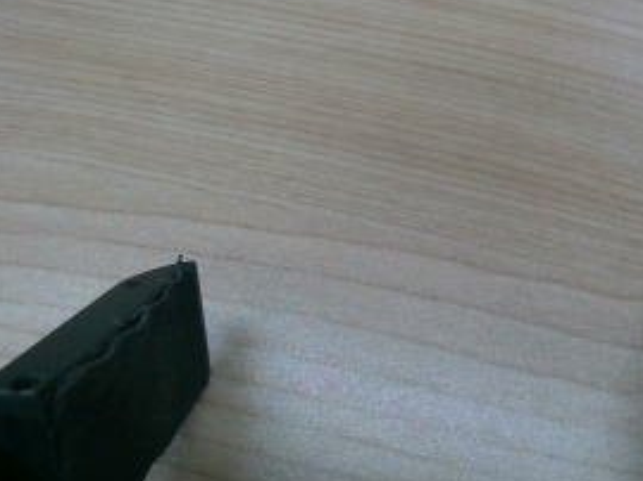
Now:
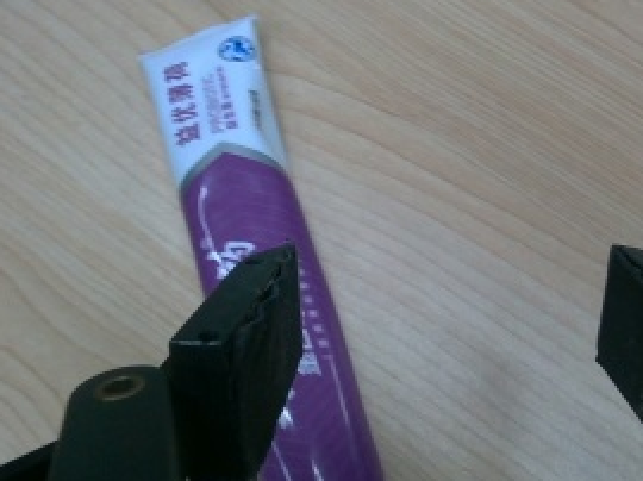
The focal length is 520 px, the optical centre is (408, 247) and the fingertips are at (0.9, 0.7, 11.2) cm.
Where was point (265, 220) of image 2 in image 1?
out of view
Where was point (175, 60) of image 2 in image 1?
out of view
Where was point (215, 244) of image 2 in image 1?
out of view
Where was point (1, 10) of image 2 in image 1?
out of view
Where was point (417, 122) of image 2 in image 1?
[2, 140]
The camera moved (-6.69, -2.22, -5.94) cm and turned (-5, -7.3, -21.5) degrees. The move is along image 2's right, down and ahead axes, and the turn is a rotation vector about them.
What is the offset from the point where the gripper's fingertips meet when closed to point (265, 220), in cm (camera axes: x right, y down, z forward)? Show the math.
In image 1: out of view, so can't triangulate
Estimated depth ≈ 15.1 cm
Right of the camera = (x - centre x) · depth / focal length = (265 - 408) · 15.1 / 520 = -4.2 cm
Down from the camera = (y - centre y) · depth / focal length = (220 - 247) · 15.1 / 520 = -0.8 cm
From the fingertips = (right, down, depth) - fingertips = (-4.2, -0.8, 15.1) - (0.9, 0.7, 11.2) = (-5.1, -1.5, 3.9) cm
Would the fingertips close on that exact spot? no
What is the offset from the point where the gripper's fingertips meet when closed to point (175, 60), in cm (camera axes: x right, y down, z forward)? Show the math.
In image 1: out of view, so can't triangulate
Estimated depth ≈ 17.9 cm
Right of the camera = (x - centre x) · depth / focal length = (175 - 408) · 17.9 / 520 = -8.0 cm
Down from the camera = (y - centre y) · depth / focal length = (60 - 247) · 17.9 / 520 = -6.4 cm
From the fingertips = (right, down, depth) - fingertips = (-8.0, -6.4, 17.9) - (0.9, 0.7, 11.2) = (-8.9, -7.1, 6.7) cm
Would the fingertips close on that exact spot? no
